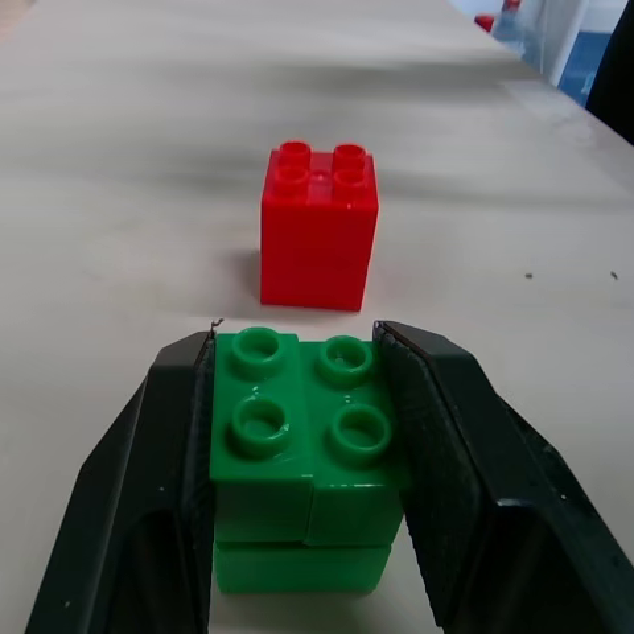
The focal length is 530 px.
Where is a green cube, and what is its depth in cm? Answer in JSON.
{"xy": [307, 435], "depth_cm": 8.0}
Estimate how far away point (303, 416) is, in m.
0.082
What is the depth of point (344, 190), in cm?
13.7
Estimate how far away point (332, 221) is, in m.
0.138
